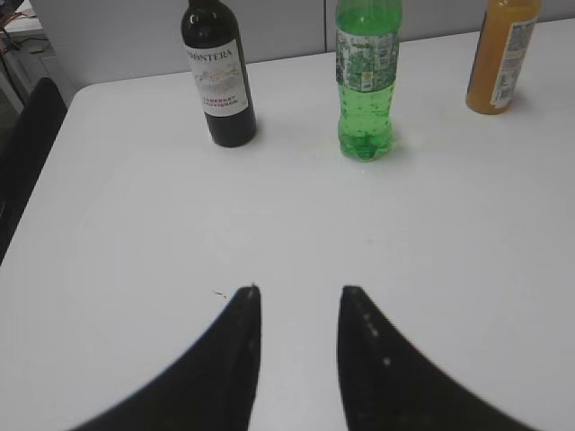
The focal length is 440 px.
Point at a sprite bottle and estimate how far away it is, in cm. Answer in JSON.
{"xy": [368, 22], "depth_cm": 40.5}
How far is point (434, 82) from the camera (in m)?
0.632
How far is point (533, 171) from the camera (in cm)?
49.2
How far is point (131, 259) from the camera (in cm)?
44.7
